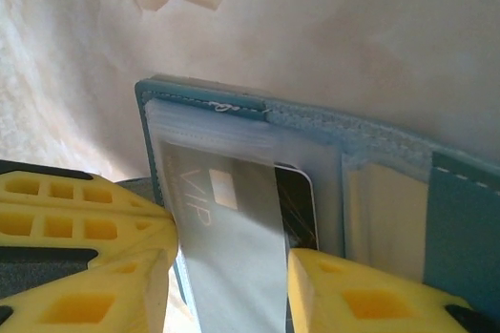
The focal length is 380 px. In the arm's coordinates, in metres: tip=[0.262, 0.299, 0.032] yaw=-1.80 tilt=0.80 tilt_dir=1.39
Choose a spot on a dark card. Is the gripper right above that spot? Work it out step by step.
Dark card: pixel (302, 201)
Going straight down, the gripper lands at: (261, 241)
Gap right in the image ~ 0.010 m
Gap up in the image ~ 0.017 m
Image right, in the arm's axes = (cos(yaw), sin(yaw)) = (cos(-1.80), sin(-1.80)) = (-0.227, -0.974)
Image up, in the arm's axes = (-sin(yaw), cos(yaw)) = (0.974, -0.227)
Move = gap right * image right + gap up * image up = 0.010 * (-0.227, -0.974) + 0.017 * (0.974, -0.227) = (0.014, -0.014) m
New position = tip + move = (0.262, 0.299) + (0.014, -0.014) = (0.276, 0.285) m
Length of the move = sqrt(0.014**2 + (-0.014)**2) = 0.01980 m
Lined up (within 0.02 m)? 0.01980 < 0.02, so yes
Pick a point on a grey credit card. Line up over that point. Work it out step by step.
Grey credit card: pixel (227, 254)
Going straight down, the gripper lands at: (261, 241)
Gap right in the image ~ -0.011 m
Gap up in the image ~ -0.013 m
Image right, in the arm's axes = (cos(yaw), sin(yaw)) = (cos(-1.80), sin(-1.80)) = (-0.227, -0.974)
Image up, in the arm's axes = (-sin(yaw), cos(yaw)) = (0.974, -0.227)
Move = gap right * image right + gap up * image up = -0.011 * (-0.227, -0.974) + (-0.013) * (0.974, -0.227) = (-0.010, 0.014) m
New position = tip + move = (0.262, 0.299) + (-0.010, 0.014) = (0.252, 0.313) m
Length of the move = sqrt((-0.010)**2 + 0.014**2) = 0.017 m
Lined up before the move (within 0.02 m)? 0.017 < 0.02, so yes
